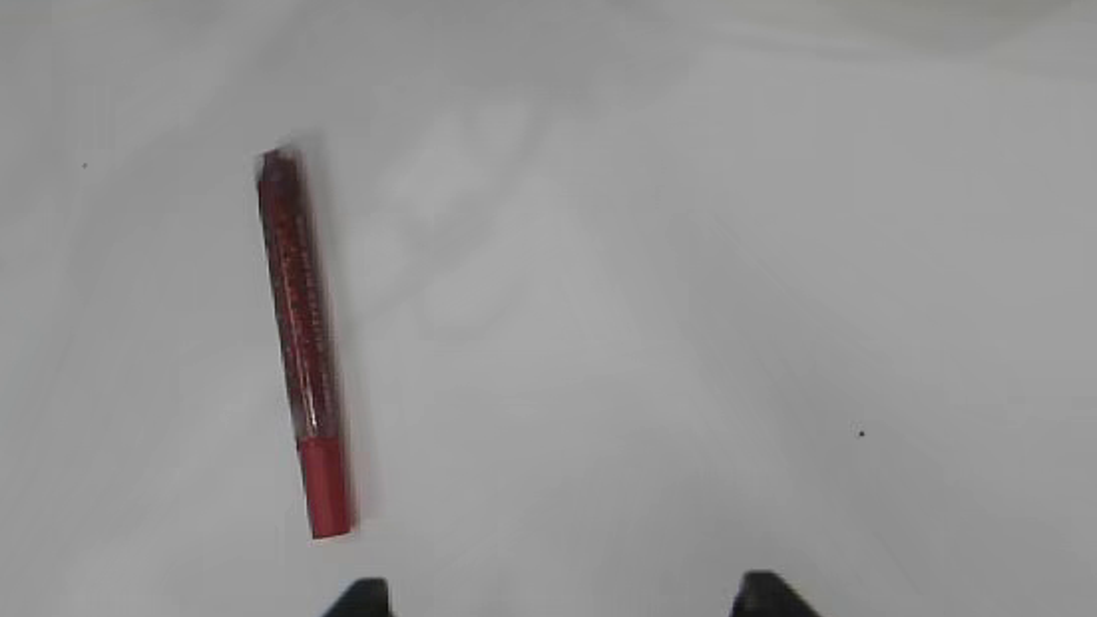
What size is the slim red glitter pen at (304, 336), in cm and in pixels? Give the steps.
True span ~ 12.8 cm
Endpoints: (276, 150), (335, 533)
Span in the image = sqrt((335 - 276)**2 + (533 - 150)**2) = 388 px
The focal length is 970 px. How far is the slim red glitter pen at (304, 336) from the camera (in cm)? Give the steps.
Depth = focal length * true span / span in the image = 970 * 12.8 / 388 = 32.0 cm
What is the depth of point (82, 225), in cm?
35.0
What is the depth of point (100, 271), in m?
0.349
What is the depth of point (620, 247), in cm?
31.2
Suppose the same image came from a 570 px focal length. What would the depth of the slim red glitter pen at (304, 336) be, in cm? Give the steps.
Depth = focal length * true span / span in the image = 570 * 12.8 / 388 = 18.8 cm
